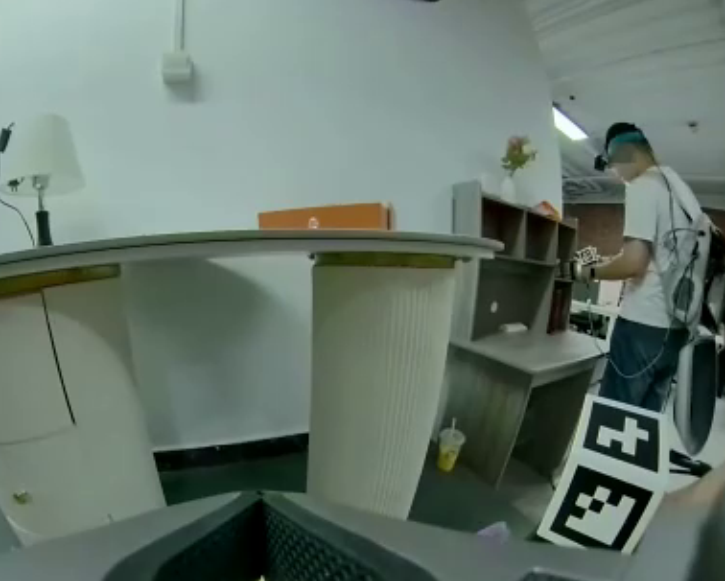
Prompt: Point (x=465, y=255) and point (x=244, y=144): how much farther off is the second one, in centimetres? No need to be exact. Just the number.
Response: 33

Prompt: Point (x=261, y=175) and point (x=384, y=104): how much farther off is the second one, in centimetres? No need to be exact. Just the number.
Response: 20

Prompt: Point (x=296, y=455) and point (x=497, y=188): how much farther off is the second one, in centimetres? No need to be exact. Just the number.
Response: 39

